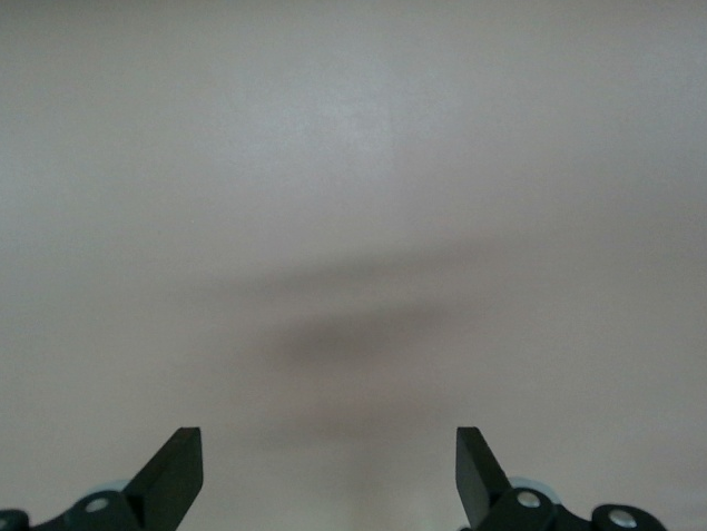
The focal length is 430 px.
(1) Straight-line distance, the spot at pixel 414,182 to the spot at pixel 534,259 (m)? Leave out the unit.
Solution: 0.196
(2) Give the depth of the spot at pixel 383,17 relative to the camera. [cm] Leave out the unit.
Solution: 52.2
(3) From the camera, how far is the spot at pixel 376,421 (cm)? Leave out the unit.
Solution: 62.4
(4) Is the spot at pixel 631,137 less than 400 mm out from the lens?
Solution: no
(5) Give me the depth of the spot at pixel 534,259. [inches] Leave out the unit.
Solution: 22.9
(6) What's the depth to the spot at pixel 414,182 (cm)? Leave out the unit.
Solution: 56.1
